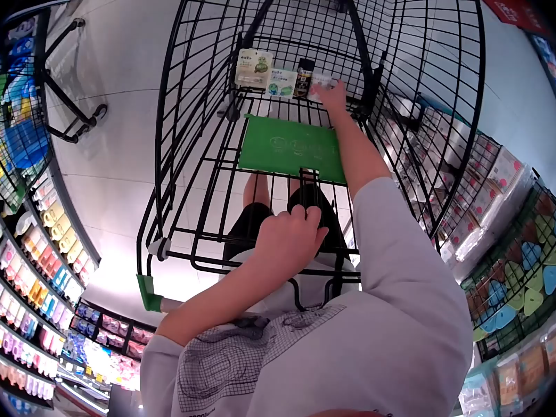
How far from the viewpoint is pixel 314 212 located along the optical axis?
11.53 inches

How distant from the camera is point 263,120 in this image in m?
0.442

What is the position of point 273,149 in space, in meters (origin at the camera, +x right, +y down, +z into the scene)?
(-0.008, -0.110, 0.392)

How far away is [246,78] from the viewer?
50.7 cm

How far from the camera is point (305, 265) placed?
27.1 cm

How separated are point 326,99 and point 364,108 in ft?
0.706

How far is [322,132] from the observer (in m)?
0.451

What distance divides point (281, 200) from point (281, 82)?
376 mm

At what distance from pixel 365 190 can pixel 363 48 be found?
0.554 metres

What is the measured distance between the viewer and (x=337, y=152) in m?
0.420

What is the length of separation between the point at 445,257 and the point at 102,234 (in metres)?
2.527

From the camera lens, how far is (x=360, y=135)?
14.21 inches

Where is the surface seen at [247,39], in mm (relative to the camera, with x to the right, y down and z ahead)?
(-84, -481, 464)

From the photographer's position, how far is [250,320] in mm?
259

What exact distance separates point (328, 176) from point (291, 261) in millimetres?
198

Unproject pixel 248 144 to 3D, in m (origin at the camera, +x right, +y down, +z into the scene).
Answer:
(-0.056, -0.122, 0.394)

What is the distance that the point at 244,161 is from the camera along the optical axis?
0.376 meters
